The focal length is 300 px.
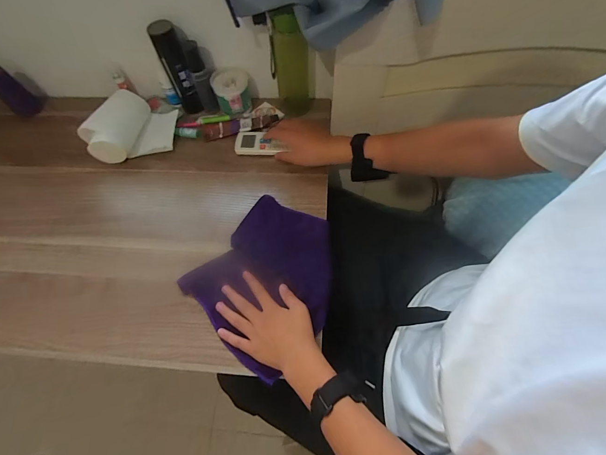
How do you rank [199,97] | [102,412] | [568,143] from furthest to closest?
1. [102,412]
2. [199,97]
3. [568,143]

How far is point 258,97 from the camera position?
73.5 centimetres

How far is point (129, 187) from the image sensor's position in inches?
24.16

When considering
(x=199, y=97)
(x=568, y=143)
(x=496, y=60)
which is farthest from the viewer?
(x=199, y=97)

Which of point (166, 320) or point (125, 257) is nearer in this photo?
point (166, 320)

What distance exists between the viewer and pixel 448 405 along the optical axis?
300 mm

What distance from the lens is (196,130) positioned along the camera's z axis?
655 millimetres

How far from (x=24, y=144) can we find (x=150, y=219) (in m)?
0.40

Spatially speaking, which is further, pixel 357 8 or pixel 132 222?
pixel 132 222

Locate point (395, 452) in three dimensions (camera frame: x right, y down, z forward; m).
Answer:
(0.089, 0.220, 0.296)

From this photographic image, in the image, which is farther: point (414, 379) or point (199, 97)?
point (199, 97)

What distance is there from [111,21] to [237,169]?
49.0 centimetres

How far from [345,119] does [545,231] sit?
1.506 ft

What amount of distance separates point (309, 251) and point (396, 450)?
11.94 inches

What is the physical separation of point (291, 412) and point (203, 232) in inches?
14.41

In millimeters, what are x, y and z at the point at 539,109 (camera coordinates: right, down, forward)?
(258, -129, 333)

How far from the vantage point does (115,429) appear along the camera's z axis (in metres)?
1.32

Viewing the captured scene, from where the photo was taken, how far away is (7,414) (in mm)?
1253

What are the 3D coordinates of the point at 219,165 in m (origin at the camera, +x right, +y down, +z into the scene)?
(-0.180, -0.132, 0.636)

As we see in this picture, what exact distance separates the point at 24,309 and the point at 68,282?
0.08m

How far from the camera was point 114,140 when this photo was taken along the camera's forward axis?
606 millimetres

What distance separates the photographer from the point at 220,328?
1.556 feet

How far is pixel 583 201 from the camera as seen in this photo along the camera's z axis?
0.24m
